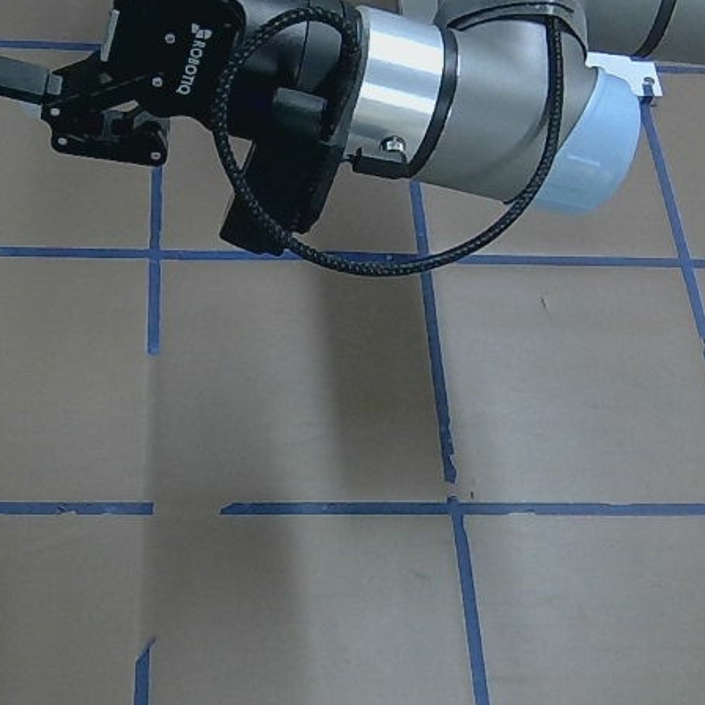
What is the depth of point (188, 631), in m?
0.805
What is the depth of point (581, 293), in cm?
96.9
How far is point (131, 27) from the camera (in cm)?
50.5
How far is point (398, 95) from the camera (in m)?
0.511
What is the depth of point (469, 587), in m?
0.832
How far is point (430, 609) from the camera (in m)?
0.823
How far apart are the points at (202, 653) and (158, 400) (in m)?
0.209
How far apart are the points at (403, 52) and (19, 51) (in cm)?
66.1
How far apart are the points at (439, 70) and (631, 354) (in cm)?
51.2
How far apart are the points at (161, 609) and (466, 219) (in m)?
0.451
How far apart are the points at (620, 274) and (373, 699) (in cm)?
44.6
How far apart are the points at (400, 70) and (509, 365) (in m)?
0.477
